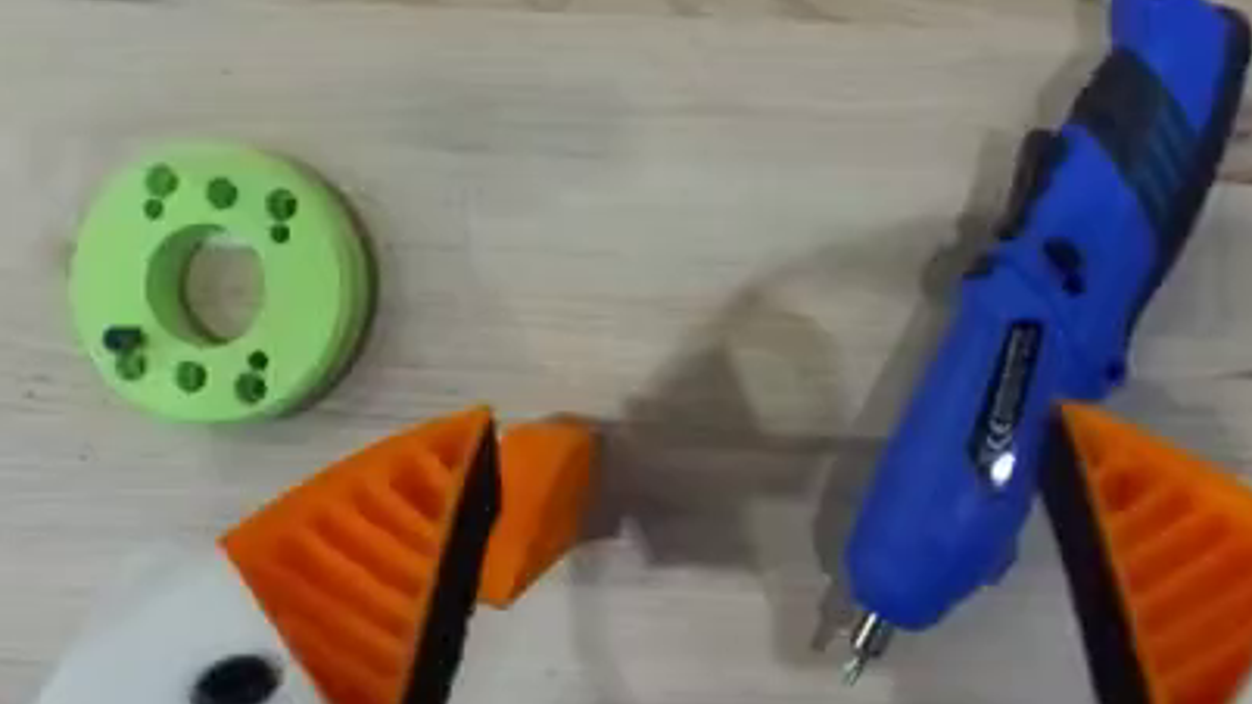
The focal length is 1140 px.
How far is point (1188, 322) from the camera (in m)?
0.358
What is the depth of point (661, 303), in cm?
36.5
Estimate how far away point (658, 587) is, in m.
0.368
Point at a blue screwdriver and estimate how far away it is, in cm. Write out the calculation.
Location: (1051, 334)
Endpoints: (956, 293), (1123, 369)
Apparent span = √((1123 - 956)² + (369 - 293)²) = 183 px
Real span ≈ 5.3 cm
Distance = focal length × real span / apparent span = 1140 × 5.3 / 183 = 33.0 cm
